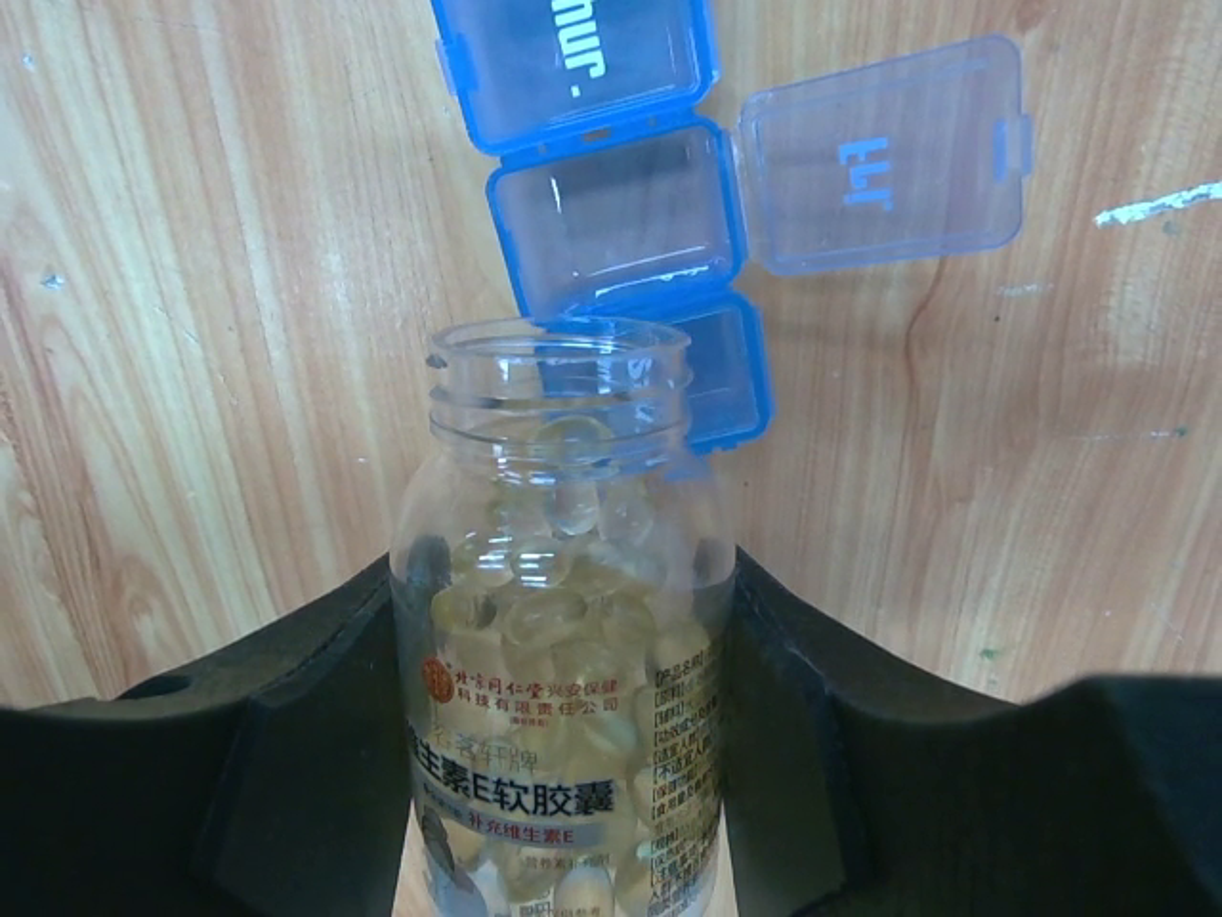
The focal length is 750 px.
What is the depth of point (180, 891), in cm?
6.1
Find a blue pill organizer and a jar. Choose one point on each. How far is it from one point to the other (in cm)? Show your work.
Blue pill organizer: pixel (634, 205), depth ≈ 13.4 cm
Jar: pixel (562, 558), depth ≈ 9.1 cm
Offset in the image plane ≈ 5.9 cm
Depth offset = 13.4 − 9.1 = 4.3 cm
Straight-line distance = √(offset in the image plane² + depth offset²) = √(5.9² + 4.3²) = 7.3 cm
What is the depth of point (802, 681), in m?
0.08
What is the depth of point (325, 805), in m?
0.09
